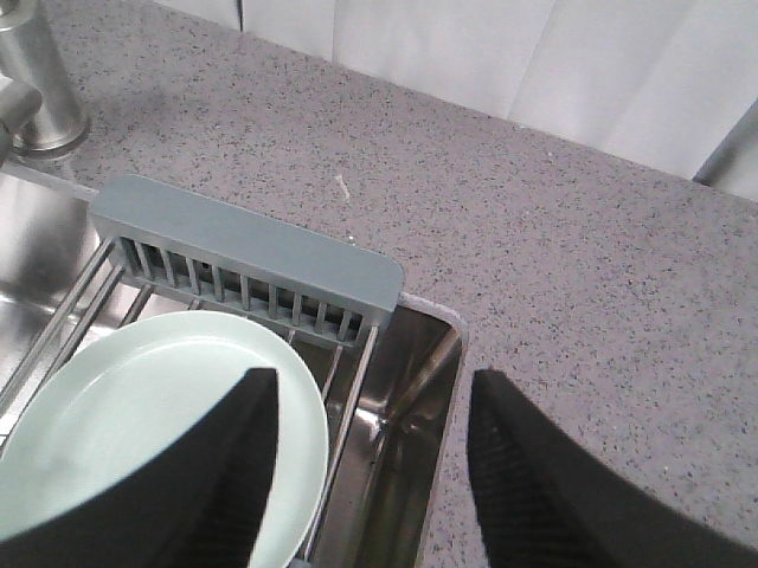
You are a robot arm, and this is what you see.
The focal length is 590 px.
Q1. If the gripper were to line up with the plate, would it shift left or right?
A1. For the plate, it's left.

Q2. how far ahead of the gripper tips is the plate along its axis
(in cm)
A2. 21.2 centimetres or so.

